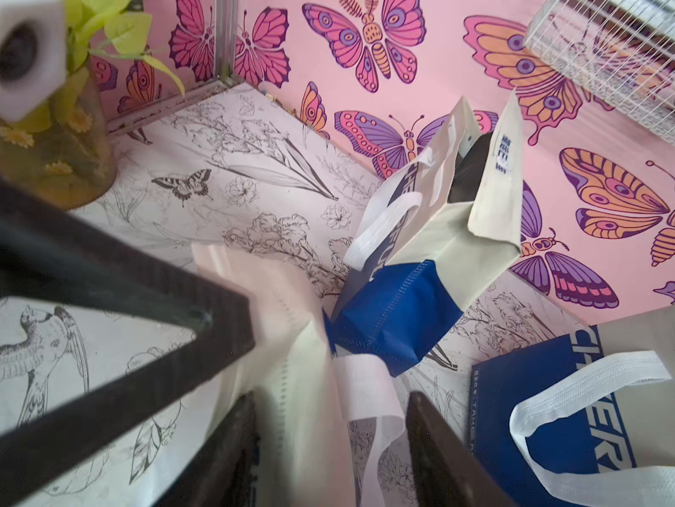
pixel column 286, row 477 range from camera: 88 mm
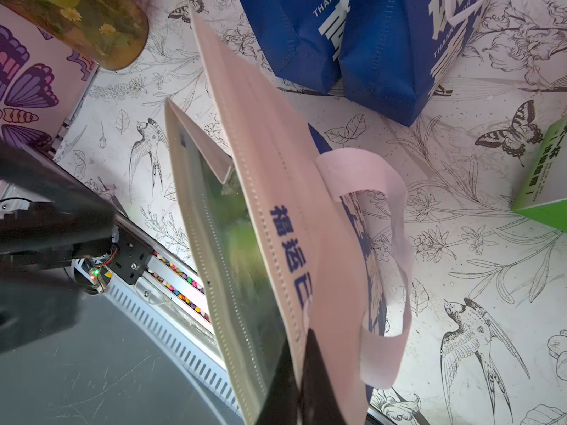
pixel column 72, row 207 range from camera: 100 mm
